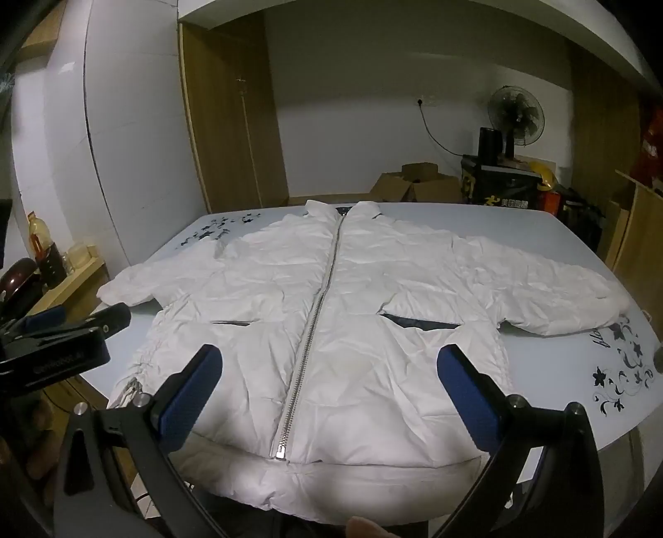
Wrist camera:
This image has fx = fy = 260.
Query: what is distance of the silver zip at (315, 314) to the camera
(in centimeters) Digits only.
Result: 38
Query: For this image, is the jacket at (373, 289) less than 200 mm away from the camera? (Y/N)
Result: N.
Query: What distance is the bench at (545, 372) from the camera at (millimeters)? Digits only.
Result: 252
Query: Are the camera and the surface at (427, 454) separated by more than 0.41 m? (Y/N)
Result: N.
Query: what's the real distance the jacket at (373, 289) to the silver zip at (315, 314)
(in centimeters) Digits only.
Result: 10
